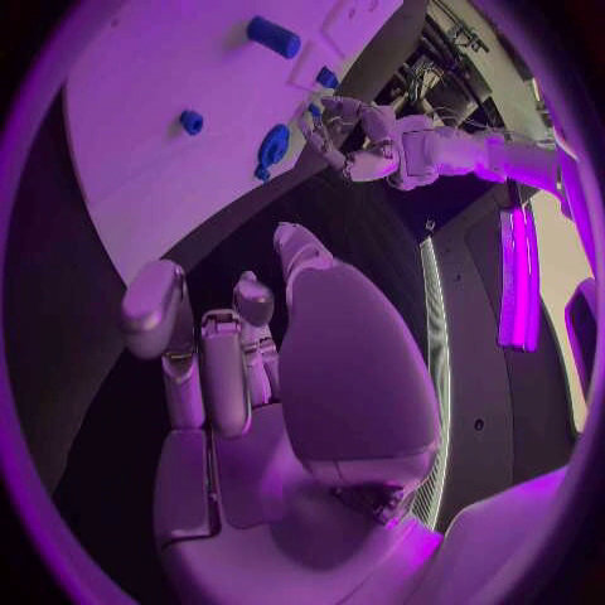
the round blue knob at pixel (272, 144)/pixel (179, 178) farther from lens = the round blue knob at pixel (272, 144)
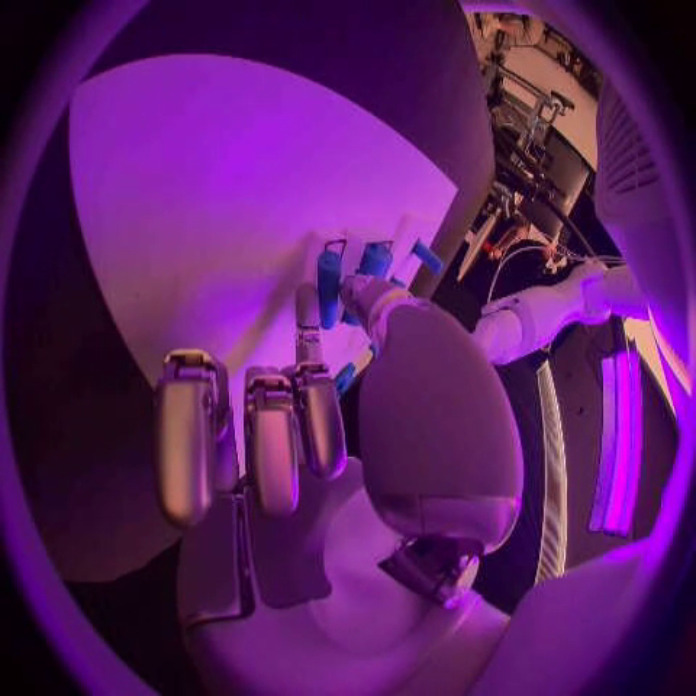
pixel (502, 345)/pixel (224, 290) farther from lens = pixel (502, 345)
